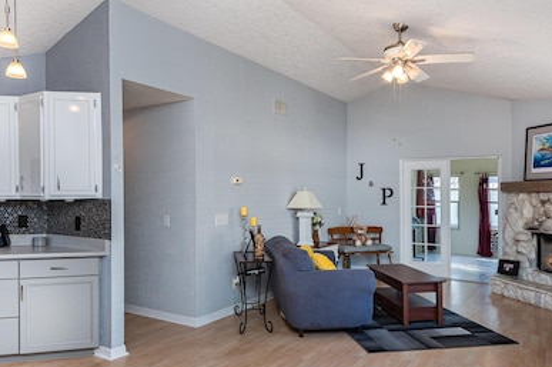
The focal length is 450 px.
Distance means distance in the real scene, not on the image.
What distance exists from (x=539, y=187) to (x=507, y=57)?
2.19 meters

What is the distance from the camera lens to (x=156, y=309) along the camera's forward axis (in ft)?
16.6

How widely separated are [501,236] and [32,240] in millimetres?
6015

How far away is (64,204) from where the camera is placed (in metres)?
4.35

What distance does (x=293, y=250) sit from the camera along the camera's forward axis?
14.9ft

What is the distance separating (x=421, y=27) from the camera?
13.6ft

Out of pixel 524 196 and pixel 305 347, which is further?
pixel 524 196

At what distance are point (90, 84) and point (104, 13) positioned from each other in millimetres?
618

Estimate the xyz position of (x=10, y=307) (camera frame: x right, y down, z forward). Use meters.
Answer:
(-2.17, 1.02, 3.74)

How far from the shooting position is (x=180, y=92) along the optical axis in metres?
4.56

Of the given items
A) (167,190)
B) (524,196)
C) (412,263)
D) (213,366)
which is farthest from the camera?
(412,263)

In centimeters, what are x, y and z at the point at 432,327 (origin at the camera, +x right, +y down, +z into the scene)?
(162, 149, 463)

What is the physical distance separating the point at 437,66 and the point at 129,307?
4749 millimetres

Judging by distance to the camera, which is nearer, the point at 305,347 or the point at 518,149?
the point at 305,347

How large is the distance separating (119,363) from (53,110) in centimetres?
220

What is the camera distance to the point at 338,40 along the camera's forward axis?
5.44 metres

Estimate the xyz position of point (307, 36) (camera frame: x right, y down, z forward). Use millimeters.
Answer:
(365, -1690, 5232)

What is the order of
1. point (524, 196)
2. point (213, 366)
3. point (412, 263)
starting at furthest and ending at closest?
point (412, 263), point (524, 196), point (213, 366)

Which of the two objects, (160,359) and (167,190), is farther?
(167,190)

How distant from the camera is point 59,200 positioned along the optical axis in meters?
4.34

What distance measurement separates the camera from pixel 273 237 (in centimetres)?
549

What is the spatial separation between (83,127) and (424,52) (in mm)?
3534

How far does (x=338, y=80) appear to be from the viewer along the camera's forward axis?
682cm
